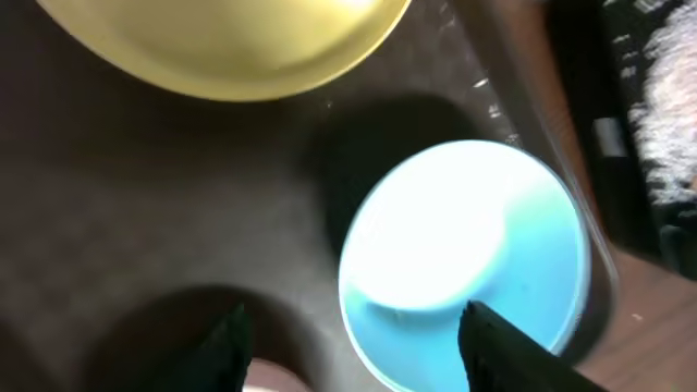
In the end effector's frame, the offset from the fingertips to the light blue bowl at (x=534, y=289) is 4 in right, 2 in down and 3 in forward.
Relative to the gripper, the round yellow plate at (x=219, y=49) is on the left.
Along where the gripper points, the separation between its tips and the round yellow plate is 5 in.
